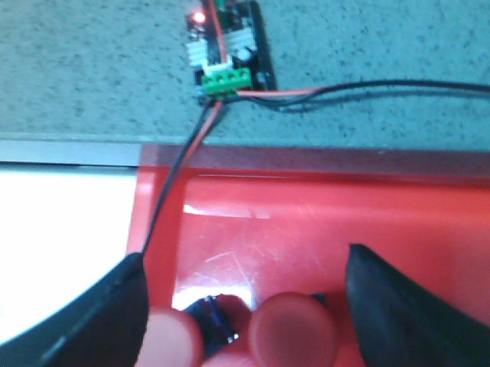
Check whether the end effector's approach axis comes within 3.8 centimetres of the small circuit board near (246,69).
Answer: no
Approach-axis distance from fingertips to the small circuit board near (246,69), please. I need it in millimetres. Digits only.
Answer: 75
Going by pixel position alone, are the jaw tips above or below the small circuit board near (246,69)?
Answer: below
